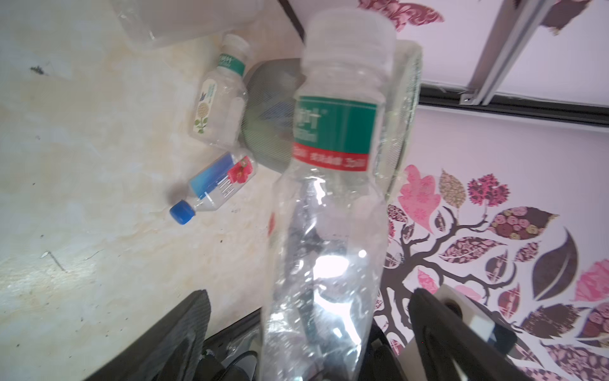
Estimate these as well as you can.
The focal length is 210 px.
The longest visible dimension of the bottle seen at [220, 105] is 6.4 inches.
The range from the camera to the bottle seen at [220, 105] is 12.6 inches.
